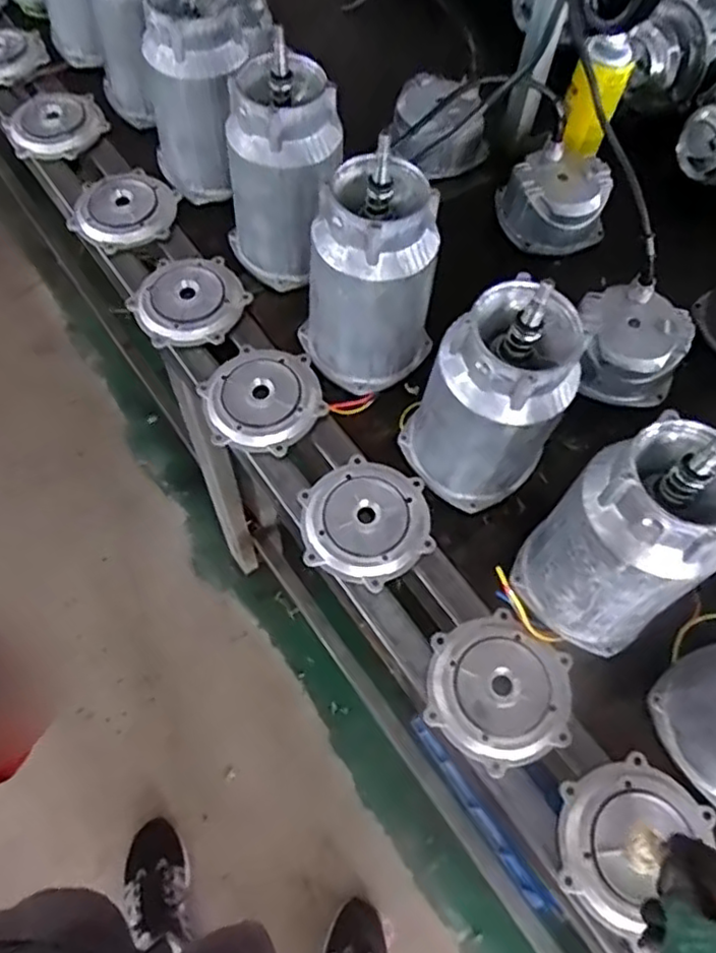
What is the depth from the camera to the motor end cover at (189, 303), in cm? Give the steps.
Edge pixels: (126, 301), (251, 301)
Actual size across the line of sight: about 14.7 cm
Size in pixels = 251 - 126 = 125 px
Focal length: about 670 px
Depth = focal length * actual size / size in pixels = 670 * 14.7 / 125 = 78.8 cm
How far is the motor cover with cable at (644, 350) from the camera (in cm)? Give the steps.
Edge pixels: (637, 276), (637, 408)
Actual size across the line of sight: about 14.8 cm
Size in pixels = 408 - 276 = 132 px
Depth = focal length * actual size / size in pixels = 670 * 14.8 / 132 = 75.1 cm
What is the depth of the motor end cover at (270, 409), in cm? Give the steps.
Edge pixels: (203, 405), (327, 405)
Actual size across the line of sight: about 13.5 cm
Size in pixels = 327 - 203 = 124 px
Depth = focal length * actual size / size in pixels = 670 * 13.5 / 124 = 72.9 cm
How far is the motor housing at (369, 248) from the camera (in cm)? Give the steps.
Edge pixels: (384, 132), (362, 396)
Actual size across the line of sight: about 26.5 cm
Size in pixels = sqrt((384 - 362)^2 + (396 - 132)^2) = 265 px
Depth = focal length * actual size / size in pixels = 670 * 26.5 / 265 = 67.0 cm
